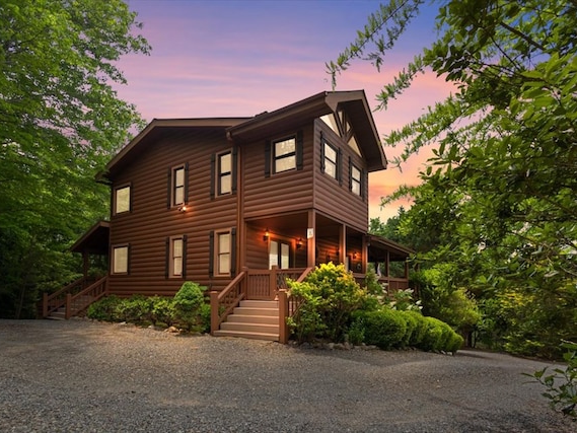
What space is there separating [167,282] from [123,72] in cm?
1320

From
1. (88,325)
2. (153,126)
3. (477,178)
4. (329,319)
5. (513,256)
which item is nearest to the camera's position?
(477,178)

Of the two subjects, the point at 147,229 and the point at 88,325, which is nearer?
the point at 88,325

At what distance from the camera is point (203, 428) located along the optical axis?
3.98m

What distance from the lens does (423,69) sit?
1720 mm

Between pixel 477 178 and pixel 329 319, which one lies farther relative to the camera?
pixel 329 319

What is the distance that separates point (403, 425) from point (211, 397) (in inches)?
94.8

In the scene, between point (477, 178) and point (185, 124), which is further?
point (185, 124)

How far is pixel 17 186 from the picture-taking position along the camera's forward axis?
1362 centimetres

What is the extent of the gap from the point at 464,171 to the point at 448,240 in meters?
0.93

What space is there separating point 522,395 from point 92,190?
15516mm

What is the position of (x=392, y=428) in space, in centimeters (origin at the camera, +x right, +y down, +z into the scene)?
(109, 221, 417)

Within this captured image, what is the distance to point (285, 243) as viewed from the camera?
16.0 m

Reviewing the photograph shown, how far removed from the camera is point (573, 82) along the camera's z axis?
3.94 feet

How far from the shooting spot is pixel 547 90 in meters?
1.40

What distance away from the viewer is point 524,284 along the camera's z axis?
7.50ft

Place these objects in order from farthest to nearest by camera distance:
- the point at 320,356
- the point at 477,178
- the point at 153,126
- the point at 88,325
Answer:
the point at 153,126
the point at 88,325
the point at 320,356
the point at 477,178

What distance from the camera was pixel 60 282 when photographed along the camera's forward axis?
2024 centimetres

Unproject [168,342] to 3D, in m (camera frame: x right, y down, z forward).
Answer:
(-2.94, 3.09, 9.73)

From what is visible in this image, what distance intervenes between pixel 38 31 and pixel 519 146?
573 inches

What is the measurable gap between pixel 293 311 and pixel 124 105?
1636 cm

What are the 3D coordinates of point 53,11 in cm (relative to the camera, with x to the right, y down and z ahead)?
(-828, -721, 1385)

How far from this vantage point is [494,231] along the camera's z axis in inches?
93.8
